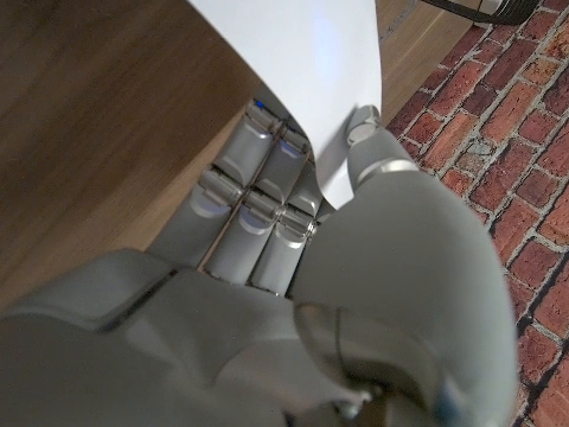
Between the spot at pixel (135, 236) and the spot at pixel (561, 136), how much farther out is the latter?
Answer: about 236 millimeters
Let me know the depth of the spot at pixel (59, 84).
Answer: about 220 millimeters
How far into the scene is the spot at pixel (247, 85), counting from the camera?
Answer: about 339 millimeters
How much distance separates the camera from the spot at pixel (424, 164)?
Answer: about 640 millimeters
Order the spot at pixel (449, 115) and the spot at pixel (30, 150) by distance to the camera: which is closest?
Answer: the spot at pixel (30, 150)
